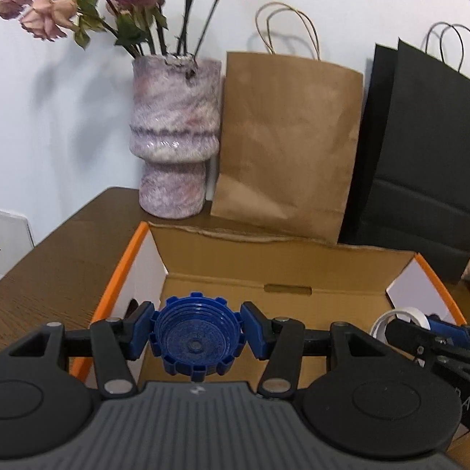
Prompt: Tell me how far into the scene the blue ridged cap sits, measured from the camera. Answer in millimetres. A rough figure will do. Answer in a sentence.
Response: Relative to the camera, the blue ridged cap sits at a depth of 139 millimetres.

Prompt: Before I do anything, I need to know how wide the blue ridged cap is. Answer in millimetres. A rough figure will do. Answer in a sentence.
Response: The span of the blue ridged cap from edge to edge is 47 millimetres.

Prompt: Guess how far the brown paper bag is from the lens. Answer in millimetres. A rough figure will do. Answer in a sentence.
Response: The scene depth at the brown paper bag is 340 millimetres.

